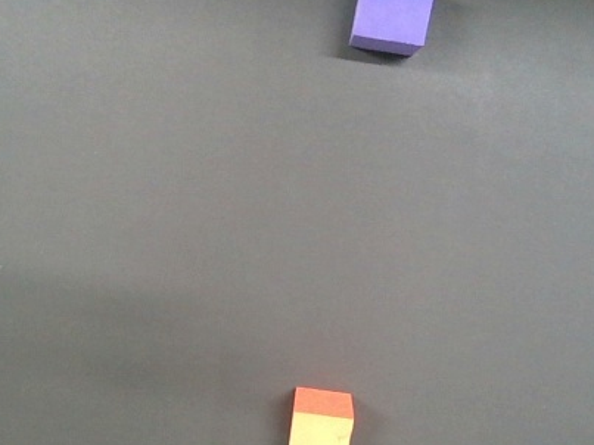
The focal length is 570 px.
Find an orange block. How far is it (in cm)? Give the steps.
Position in the image: (323, 414)
Edges: (290, 427), (349, 434)
Apparent span = √((349 - 290)² + (434 - 427)²) = 59 px
Physical span ≈ 5.9 cm
Depth = focal length · physical span / apparent span = 570 · 5.9 / 59 = 57.0 cm
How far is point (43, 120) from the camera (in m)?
0.589
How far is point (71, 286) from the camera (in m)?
0.625
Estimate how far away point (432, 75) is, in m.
0.545
